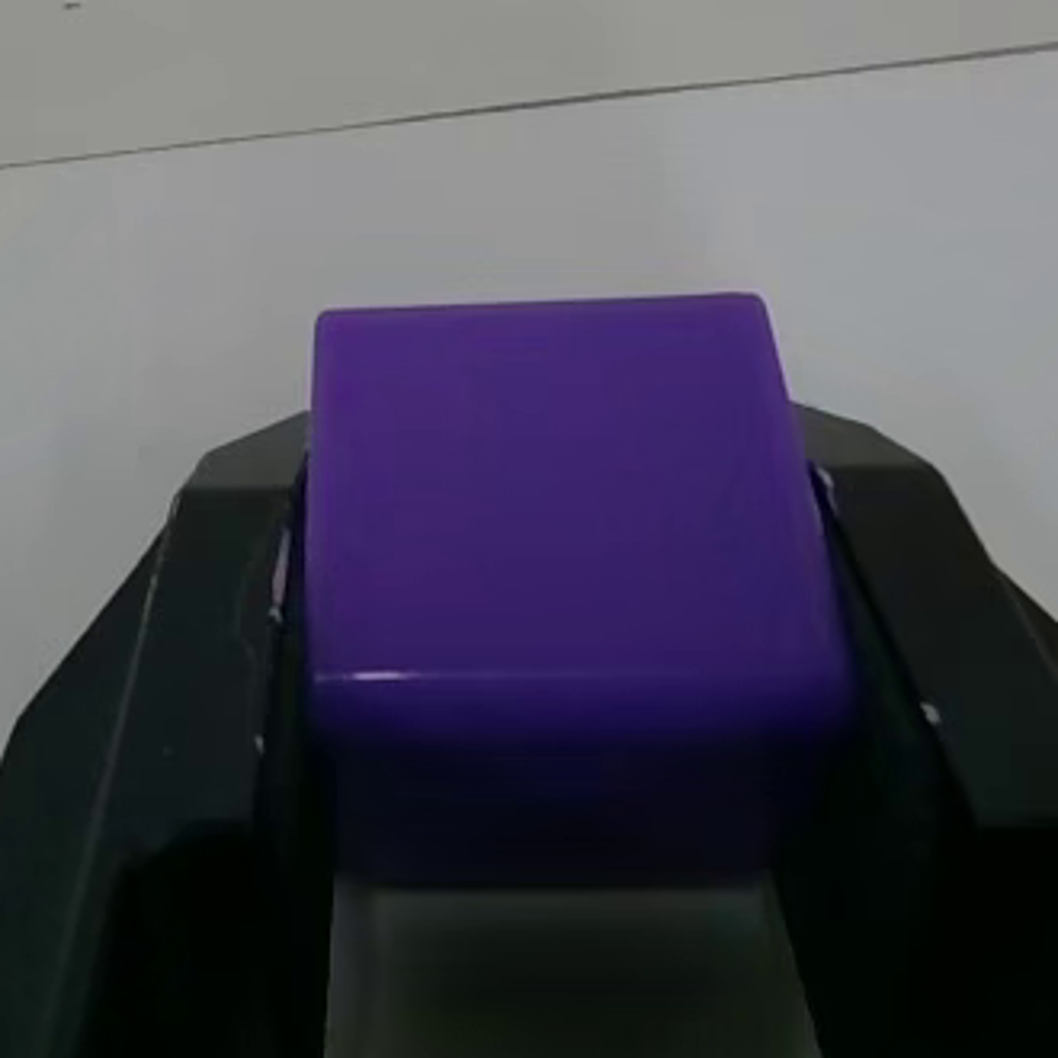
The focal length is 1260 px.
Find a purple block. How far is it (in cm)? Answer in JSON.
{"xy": [581, 662], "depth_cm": 6.4}
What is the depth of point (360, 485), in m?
0.071
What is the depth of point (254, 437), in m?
0.084
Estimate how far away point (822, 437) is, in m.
0.080
